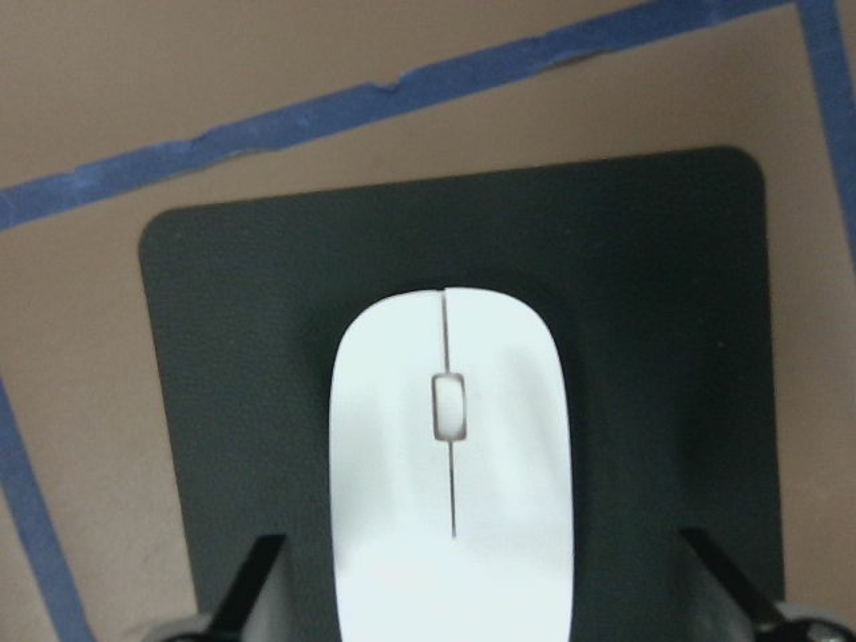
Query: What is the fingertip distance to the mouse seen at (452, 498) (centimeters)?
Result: About 1.6cm.
